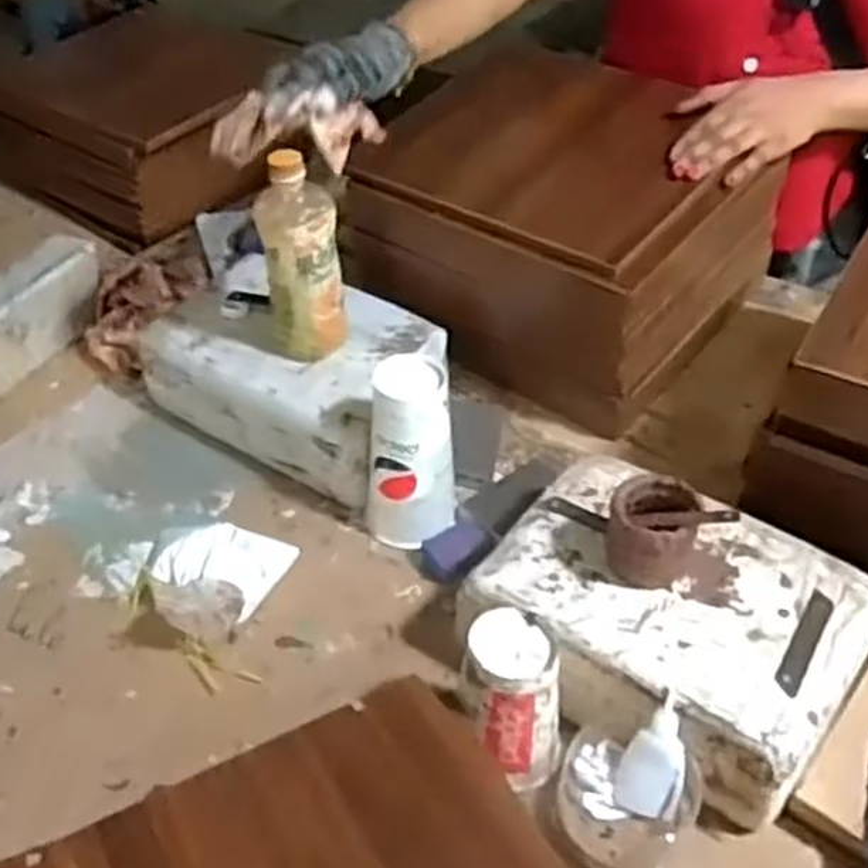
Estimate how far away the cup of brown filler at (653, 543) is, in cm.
74.7
